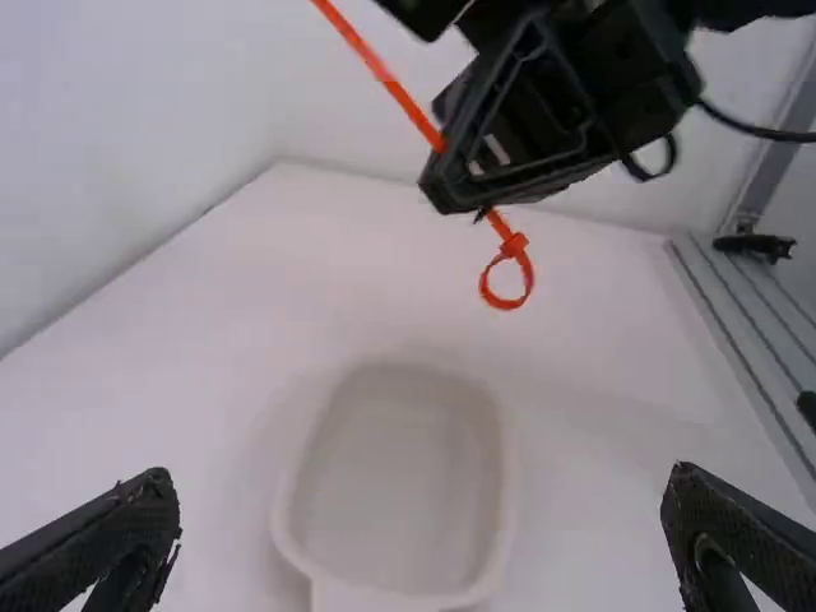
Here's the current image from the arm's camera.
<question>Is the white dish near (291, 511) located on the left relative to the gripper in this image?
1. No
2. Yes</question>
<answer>2.</answer>
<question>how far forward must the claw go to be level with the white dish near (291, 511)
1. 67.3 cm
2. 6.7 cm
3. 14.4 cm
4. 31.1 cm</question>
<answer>3.</answer>
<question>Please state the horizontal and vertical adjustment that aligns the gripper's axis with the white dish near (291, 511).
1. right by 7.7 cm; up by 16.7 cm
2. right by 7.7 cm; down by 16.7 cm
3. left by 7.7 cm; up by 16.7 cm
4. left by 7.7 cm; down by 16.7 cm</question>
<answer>4.</answer>
